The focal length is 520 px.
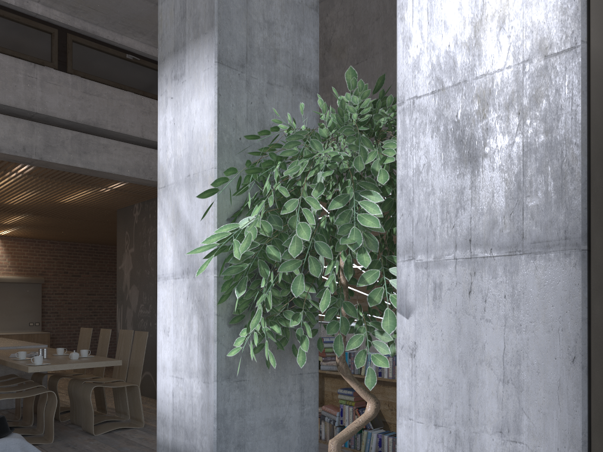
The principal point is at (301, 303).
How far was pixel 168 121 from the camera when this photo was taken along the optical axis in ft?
6.45

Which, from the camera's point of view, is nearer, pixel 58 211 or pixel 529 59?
pixel 529 59

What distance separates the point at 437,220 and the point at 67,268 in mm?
14518

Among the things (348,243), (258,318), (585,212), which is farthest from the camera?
(258,318)

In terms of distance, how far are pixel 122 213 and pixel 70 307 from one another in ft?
19.6

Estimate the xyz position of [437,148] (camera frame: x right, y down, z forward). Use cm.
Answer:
(30, -34, 112)

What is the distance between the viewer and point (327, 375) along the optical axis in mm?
6021

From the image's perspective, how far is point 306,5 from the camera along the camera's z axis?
203cm

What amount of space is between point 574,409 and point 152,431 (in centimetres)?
593

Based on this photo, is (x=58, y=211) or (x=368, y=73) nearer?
(x=368, y=73)

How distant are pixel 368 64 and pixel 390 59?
0.29 metres

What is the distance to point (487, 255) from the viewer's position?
3.39ft

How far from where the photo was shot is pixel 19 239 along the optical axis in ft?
43.3

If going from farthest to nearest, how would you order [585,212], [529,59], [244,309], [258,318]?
[244,309]
[258,318]
[529,59]
[585,212]

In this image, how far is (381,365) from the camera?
4.26ft

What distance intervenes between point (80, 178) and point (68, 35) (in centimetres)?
176

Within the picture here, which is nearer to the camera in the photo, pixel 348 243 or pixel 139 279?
pixel 348 243

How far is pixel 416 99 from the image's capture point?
45.6 inches

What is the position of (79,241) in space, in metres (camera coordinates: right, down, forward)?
(-5.93, -1.68, 13.81)

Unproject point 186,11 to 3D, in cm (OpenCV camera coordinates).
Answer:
(-42, -106, 188)

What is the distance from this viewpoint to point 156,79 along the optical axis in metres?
7.34

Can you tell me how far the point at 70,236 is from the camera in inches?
513

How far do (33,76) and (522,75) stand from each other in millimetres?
6670
